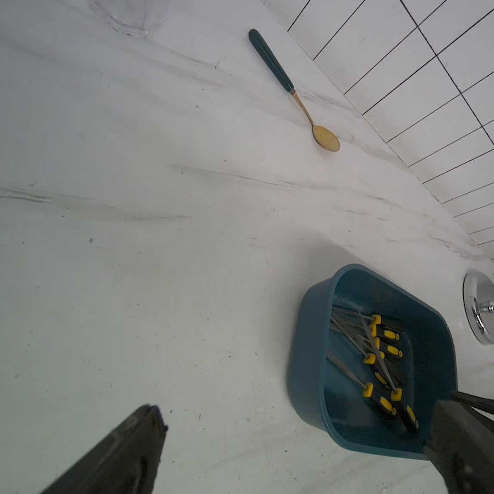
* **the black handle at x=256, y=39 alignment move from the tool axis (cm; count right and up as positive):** (-4.3, +15.2)
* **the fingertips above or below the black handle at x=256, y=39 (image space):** below
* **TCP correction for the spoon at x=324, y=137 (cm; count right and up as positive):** (+5.5, +3.6)
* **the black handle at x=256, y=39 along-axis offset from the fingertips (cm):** 40.2
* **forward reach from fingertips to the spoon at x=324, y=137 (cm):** 39.5
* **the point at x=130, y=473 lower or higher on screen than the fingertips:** lower
